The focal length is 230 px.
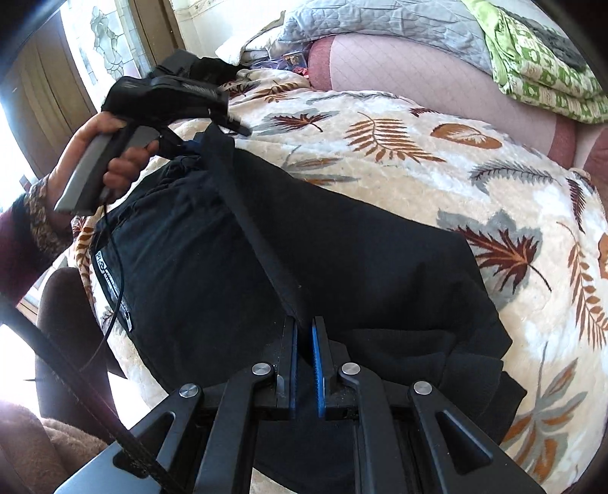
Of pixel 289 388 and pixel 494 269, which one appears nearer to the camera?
pixel 289 388

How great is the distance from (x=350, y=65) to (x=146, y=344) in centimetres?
70.6

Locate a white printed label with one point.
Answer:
(110, 281)

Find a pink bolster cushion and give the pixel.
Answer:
(436, 79)

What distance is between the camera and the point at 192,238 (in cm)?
22.6

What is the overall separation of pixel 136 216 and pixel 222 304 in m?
0.20

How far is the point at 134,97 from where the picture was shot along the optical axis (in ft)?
0.43

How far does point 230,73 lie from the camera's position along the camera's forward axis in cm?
60.4

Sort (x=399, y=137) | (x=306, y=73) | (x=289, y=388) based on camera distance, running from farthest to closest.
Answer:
1. (x=306, y=73)
2. (x=399, y=137)
3. (x=289, y=388)

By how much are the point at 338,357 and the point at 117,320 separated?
9.90 inches

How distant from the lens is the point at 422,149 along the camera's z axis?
277mm

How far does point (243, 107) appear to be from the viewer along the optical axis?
44.1cm

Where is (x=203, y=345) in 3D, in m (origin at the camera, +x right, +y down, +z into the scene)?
(-0.077, 0.066, 0.165)

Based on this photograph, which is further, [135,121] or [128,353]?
[128,353]

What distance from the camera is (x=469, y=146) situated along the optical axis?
277mm

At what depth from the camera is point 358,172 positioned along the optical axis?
0.26m

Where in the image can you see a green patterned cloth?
(539, 79)

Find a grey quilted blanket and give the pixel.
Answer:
(380,22)

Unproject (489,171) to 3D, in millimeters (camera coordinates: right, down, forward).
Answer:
(278, -132, 239)

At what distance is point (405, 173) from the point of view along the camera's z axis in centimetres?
25.0

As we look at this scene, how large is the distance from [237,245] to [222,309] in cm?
6.4

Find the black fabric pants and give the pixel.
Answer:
(342,258)
